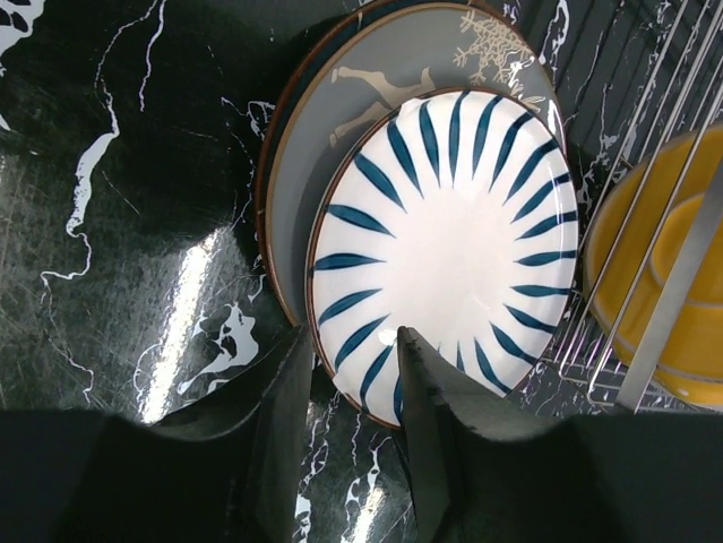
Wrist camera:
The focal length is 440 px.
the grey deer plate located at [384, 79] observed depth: 22.0 cm
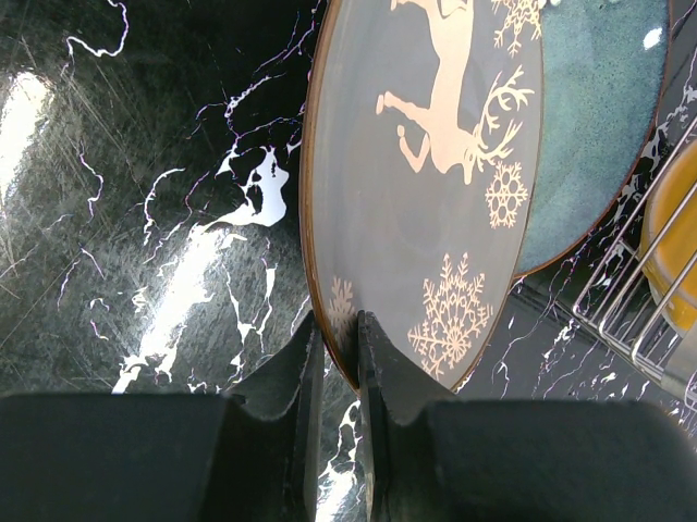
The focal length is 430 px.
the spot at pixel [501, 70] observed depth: 17.4 cm
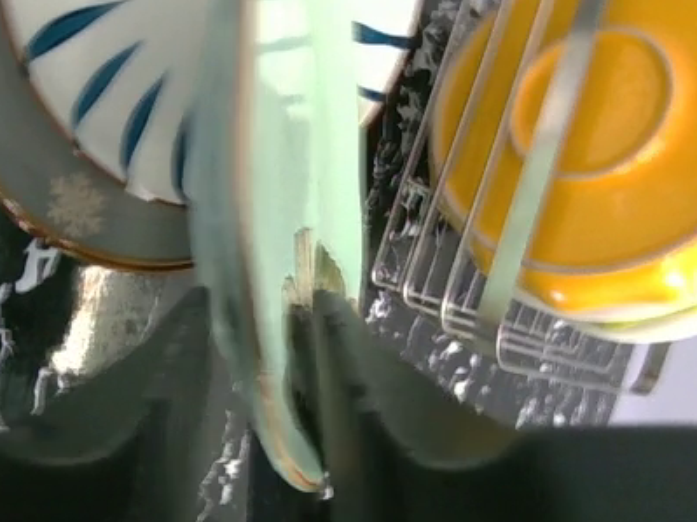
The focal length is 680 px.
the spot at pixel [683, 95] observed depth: 31.1 cm
